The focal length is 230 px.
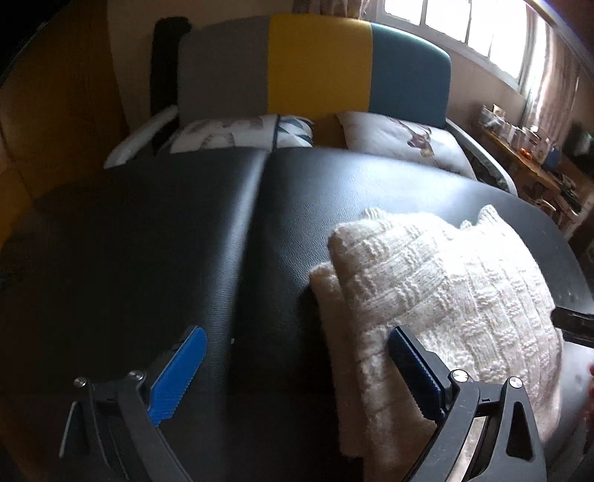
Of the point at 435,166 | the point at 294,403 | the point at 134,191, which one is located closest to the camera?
the point at 294,403

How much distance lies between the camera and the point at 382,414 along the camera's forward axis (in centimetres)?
8.6

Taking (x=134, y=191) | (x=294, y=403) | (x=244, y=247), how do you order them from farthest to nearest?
(x=134, y=191) → (x=244, y=247) → (x=294, y=403)

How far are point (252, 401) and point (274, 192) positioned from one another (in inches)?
9.51

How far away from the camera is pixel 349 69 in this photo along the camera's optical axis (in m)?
0.616

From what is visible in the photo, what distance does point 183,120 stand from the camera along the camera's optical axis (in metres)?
0.758

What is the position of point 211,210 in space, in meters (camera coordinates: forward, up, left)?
(0.267, 0.060, 0.104)

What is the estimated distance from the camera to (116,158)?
0.461m

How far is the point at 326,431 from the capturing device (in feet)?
0.444

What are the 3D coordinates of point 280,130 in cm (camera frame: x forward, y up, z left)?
(61.1, 38.6, 4.5)

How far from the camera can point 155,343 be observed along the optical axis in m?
0.167

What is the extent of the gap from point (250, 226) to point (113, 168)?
403 millimetres

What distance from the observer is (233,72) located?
2.079 ft

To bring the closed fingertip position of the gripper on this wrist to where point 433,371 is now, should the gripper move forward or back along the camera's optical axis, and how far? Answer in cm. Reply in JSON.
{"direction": "back", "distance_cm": 6.2}

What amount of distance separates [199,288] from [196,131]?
64.4cm

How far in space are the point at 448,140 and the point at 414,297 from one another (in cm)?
87.7

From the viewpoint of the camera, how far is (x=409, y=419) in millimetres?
79

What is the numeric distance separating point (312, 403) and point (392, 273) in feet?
0.375

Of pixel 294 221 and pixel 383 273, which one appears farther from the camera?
pixel 294 221

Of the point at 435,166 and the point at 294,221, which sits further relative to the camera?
the point at 435,166

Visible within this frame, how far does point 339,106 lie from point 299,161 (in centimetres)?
59.9

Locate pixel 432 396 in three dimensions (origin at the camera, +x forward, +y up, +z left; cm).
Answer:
(6.2, -5.1, -5.1)

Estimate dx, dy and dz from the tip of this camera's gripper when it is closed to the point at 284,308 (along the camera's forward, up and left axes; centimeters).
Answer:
(6.7, -0.9, 0.9)

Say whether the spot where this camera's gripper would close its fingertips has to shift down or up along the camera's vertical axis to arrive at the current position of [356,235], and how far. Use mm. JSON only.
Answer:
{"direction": "up", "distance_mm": 48}

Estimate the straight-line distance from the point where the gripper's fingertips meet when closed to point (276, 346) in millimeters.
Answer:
62

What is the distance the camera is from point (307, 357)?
173mm

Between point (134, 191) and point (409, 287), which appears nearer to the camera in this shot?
point (409, 287)
